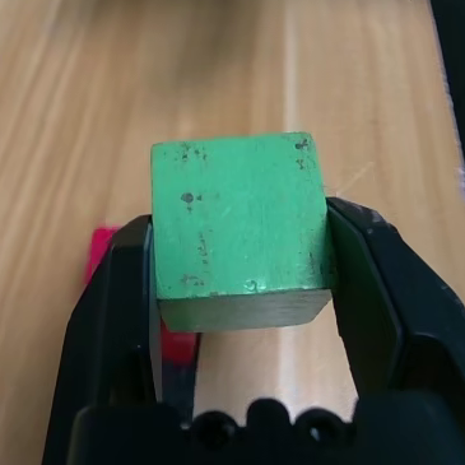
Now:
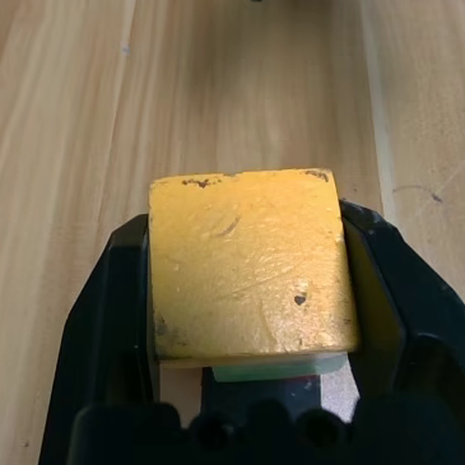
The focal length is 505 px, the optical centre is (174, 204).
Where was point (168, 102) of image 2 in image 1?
[85, 82]
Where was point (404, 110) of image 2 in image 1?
[315, 115]
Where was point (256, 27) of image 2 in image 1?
[184, 23]
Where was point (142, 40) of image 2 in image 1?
[68, 20]
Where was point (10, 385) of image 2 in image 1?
out of view
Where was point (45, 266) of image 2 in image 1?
out of view
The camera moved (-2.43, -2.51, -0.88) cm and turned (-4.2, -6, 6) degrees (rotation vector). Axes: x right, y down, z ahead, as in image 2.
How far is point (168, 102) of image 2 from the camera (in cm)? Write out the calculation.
Match in image 1: (85, 82)
Lens distortion: small
With the camera's turn undone = (85, 82) rotated by (4.2, 6, -6) degrees = (123, 51)
Parallax in y = 51 - 102 = -51 px
Pixels from centre = 51 - 204 = -153 px
Depth = (focal length * move down - pixels from centre * move ahead) / parallax = (505 * (-2.51) - (-153) * (-0.88)) / (-51) = (-1267.55 - 134.64) / (-51) = -1402.19 / (-51) = 27.5 cm
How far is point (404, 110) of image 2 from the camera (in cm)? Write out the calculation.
Match in image 1: (315, 115)
Lens distortion: small
With the camera's turn undone = (315, 115) rotated by (4.2, 6, -6) degrees = (364, 54)
Parallax in y = 54 - 110 = -56 px
Pixels from centre = 54 - 204 = -150 px
Depth = (focal length * move down - pixels from centre * move ahead) / parallax = (505 * (-2.51) - (-150) * (-0.88)) / (-56) = (-1267.55 - 132) / (-56) = -1399.55 / (-56) = 25.0 cm
